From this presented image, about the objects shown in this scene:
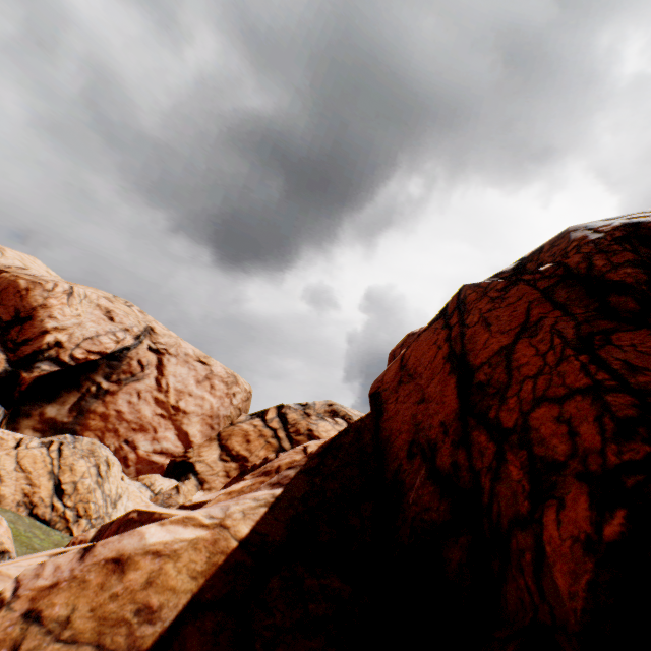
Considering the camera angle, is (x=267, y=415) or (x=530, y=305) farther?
(x=267, y=415)

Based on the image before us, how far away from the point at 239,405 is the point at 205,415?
5.09 meters

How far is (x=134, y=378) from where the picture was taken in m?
33.6

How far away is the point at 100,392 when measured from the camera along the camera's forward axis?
3144cm

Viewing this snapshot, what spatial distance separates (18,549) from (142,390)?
20557 millimetres

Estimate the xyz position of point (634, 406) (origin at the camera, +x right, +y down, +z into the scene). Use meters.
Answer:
(5.16, 1.35, 5.44)

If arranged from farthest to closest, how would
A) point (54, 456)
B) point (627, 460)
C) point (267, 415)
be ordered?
point (267, 415) > point (54, 456) > point (627, 460)

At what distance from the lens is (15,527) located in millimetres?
15273

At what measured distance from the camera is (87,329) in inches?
1211

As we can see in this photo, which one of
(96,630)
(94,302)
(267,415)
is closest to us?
(96,630)

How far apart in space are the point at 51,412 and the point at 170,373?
34.0 feet

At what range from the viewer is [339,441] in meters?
11.6

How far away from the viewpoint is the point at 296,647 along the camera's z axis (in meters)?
6.52

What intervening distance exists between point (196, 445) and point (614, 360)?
36.3 meters

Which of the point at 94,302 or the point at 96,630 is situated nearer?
the point at 96,630

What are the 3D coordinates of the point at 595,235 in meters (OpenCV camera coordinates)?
(8.27, -2.76, 9.97)

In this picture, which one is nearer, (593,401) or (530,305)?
(593,401)

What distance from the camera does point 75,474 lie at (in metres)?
19.4

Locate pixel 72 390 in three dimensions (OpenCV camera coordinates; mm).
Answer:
(-23503, 6006, 30266)

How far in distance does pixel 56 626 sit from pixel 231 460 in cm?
2897

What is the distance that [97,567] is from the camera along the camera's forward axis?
6.58m

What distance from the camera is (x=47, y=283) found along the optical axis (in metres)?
29.6

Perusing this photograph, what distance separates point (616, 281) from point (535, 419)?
14.1ft
